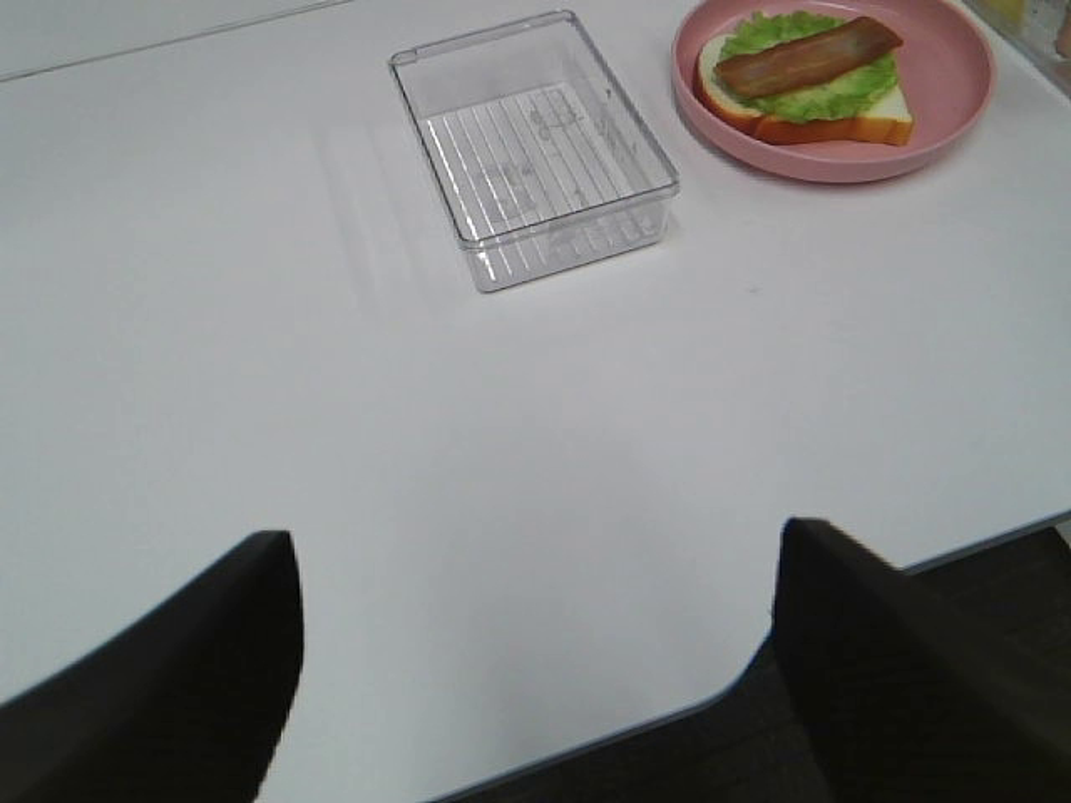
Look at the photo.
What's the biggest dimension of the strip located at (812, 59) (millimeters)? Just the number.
121
